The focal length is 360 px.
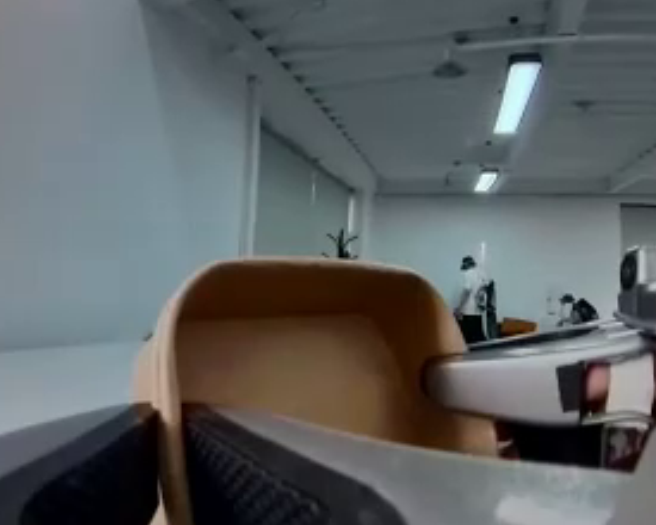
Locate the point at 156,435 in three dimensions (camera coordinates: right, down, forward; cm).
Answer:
(-4.6, 5.2, 9.2)

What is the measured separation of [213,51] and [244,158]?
712 mm

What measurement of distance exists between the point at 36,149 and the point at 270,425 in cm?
129.7

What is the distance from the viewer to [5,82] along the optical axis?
2.410 ft

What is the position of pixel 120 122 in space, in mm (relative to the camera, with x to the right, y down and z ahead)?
(-817, -590, 1239)

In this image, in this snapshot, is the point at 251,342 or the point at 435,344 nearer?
the point at 251,342

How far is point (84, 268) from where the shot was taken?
1147 millimetres

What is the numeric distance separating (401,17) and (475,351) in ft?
7.698

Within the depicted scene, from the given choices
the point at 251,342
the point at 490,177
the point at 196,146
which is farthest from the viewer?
the point at 490,177

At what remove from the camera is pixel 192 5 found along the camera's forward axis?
4.830 ft

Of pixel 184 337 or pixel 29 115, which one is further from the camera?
pixel 29 115

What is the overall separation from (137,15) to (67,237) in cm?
109.5

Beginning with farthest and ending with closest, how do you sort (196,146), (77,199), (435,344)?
(196,146)
(77,199)
(435,344)

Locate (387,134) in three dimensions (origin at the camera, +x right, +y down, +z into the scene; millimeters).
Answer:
(686, -1330, 3940)

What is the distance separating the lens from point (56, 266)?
101.9cm

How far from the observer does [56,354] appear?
90.7 centimetres

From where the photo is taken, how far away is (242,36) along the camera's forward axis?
1.919 m

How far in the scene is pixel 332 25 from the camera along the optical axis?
2055 millimetres

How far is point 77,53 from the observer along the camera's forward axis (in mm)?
985

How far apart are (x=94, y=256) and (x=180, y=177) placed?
650 mm

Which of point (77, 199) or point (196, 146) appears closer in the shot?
point (77, 199)

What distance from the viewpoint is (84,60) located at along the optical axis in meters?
1.021

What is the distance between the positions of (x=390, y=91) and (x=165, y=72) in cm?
203.3
